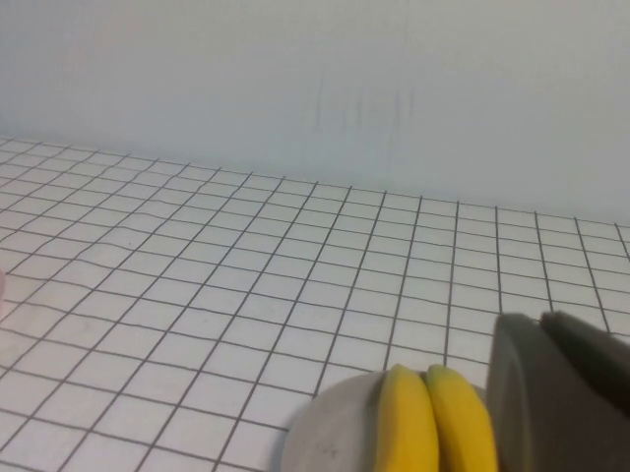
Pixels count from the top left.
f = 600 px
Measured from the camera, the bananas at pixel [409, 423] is 16 in away.
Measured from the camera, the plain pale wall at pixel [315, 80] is 29 in away.
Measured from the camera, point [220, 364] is 20 in away.
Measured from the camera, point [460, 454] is 15 in away.
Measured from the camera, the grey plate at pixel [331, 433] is 17 in away.
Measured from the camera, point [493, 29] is 26 in away.
